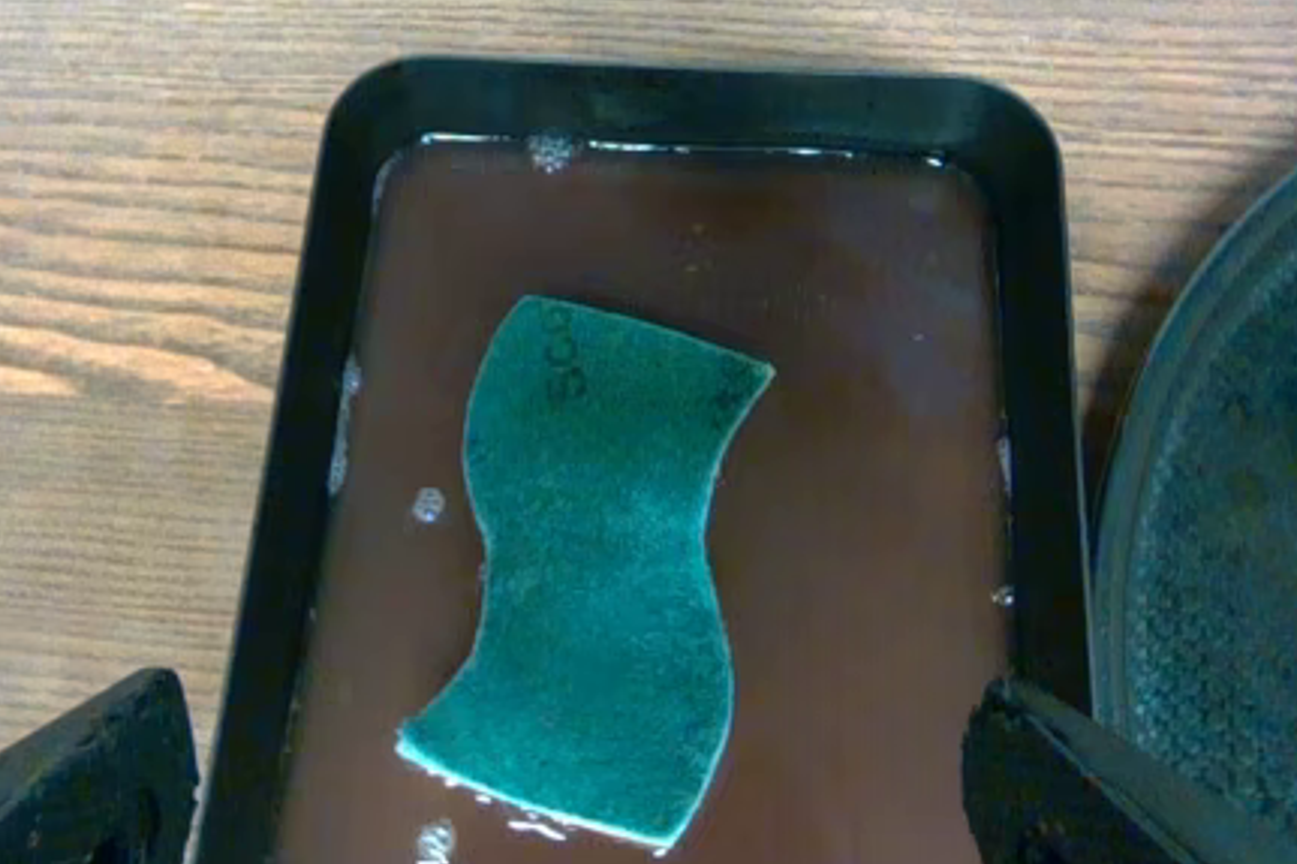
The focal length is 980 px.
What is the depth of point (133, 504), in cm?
26.9
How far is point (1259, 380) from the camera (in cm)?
25.6
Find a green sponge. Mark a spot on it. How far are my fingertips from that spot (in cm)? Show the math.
Where the fingertips would meet: pixel (569, 727), depth: about 9.5 cm
Green sponge: pixel (576, 724), depth: about 21.6 cm
Forward = object depth - fingertip depth = 21.6 - 9.5 = 12.1 cm
Right of the fingertips: about 0.0 cm
Down from the fingertips: about 4.2 cm
Straight-line distance = sqrt(forward^2 + right^2 + down^2) = sqrt(12.1^2 + 0.0^2 + 4.2^2) = 12.8 cm
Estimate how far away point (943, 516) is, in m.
0.245
